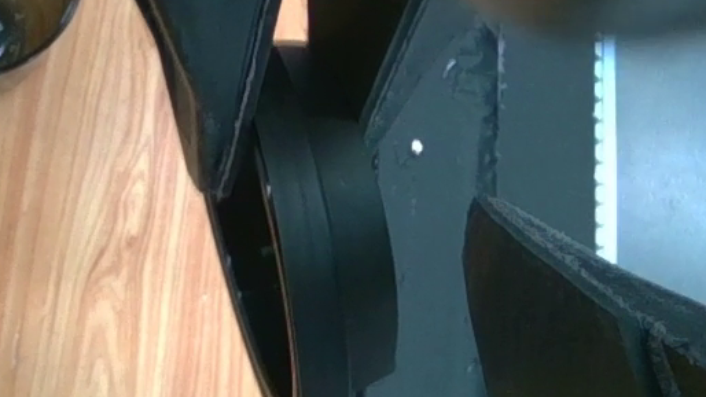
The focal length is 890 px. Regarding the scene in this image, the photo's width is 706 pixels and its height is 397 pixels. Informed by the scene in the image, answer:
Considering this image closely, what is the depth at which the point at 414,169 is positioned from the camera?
0.45 m

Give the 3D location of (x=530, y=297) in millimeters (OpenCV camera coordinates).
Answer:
(23, 13, 125)

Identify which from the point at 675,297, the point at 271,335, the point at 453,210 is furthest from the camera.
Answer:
the point at 453,210

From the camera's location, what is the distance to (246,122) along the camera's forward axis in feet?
0.47

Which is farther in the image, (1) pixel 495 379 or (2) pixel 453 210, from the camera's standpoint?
(2) pixel 453 210

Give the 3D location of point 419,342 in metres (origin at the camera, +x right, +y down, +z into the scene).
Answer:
(0.029, 0.066, 0.435)

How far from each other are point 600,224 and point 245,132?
358 millimetres

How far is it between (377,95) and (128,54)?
28.1cm

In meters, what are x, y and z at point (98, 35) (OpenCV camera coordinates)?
(-0.119, -0.076, 0.399)

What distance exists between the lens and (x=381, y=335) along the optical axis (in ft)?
0.52

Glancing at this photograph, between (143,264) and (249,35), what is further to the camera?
(143,264)

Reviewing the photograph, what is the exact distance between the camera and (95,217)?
15.35 inches

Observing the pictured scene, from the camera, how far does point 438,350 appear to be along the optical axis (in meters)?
0.44

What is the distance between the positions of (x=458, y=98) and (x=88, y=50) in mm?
184

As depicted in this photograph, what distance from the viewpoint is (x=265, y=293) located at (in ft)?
0.56

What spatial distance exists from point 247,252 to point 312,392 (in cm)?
3.3

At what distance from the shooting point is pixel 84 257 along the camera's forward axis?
386mm

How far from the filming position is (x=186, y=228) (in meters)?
0.40

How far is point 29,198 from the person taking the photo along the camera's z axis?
0.38 m

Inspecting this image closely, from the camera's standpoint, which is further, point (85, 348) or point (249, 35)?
point (85, 348)

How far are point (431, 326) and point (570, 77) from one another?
15.0 cm

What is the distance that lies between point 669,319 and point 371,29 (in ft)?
0.21

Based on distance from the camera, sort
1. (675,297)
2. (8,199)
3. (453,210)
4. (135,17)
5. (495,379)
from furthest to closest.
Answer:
(453,210), (135,17), (8,199), (495,379), (675,297)
